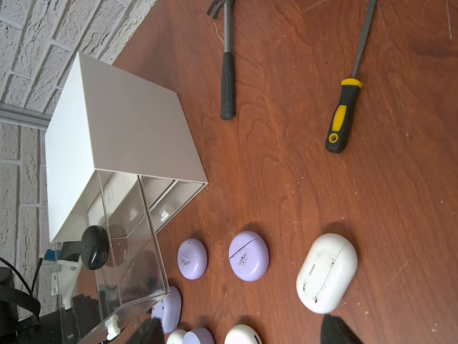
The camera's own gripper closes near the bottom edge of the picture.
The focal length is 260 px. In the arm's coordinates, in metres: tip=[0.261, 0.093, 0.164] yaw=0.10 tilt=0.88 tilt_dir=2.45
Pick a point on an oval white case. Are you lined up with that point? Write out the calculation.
Oval white case: pixel (331, 261)
Going straight down, the gripper lands at: (367, 271)
Error right in the picture: about -0.021 m
Error up in the picture: about 0.008 m
Picture right, in the arm's axes = (cos(yaw), sin(yaw)) = (cos(0.10), sin(0.10)) = (0.995, 0.100)
Picture up, in the arm's axes = (-sin(yaw), cos(yaw)) = (-0.100, 0.995)
Move = error right * picture right + error up * picture up = -0.021 * (0.995, 0.100) + 0.008 * (-0.100, 0.995) = (-0.022, 0.006) m
Goal = tip + move = (0.261, 0.093) + (-0.022, 0.006) = (0.239, 0.099) m
Length of the move = sqrt((-0.022)^2 + 0.006^2) = 0.023 m
Lined up (within 0.02 m)? 0.023 >= 0.02, so no
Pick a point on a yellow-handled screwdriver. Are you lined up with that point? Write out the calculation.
Yellow-handled screwdriver: pixel (336, 140)
Going straight down, the gripper lands at: (367, 271)
Error right in the picture: about -0.017 m
Error up in the picture: about 0.103 m
Picture right, in the arm's axes = (cos(yaw), sin(yaw)) = (cos(0.10), sin(0.10)) = (0.995, 0.100)
Picture up, in the arm's axes = (-sin(yaw), cos(yaw)) = (-0.100, 0.995)
Move = error right * picture right + error up * picture up = -0.017 * (0.995, 0.100) + 0.103 * (-0.100, 0.995) = (-0.027, 0.101) m
Goal = tip + move = (0.261, 0.093) + (-0.027, 0.101) = (0.234, 0.194) m
Length of the move = sqrt((-0.027)^2 + 0.101^2) = 0.105 m
Lined up (within 0.02 m)? 0.105 >= 0.02, so no
